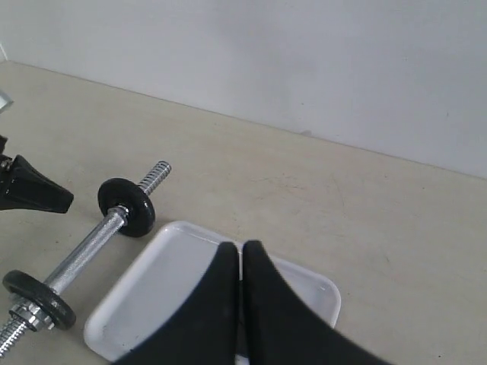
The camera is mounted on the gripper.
The tray located at (151, 288) within 50 centimetres of the fingers' ends? Write 1 for yes and 0 for no.
=> 1
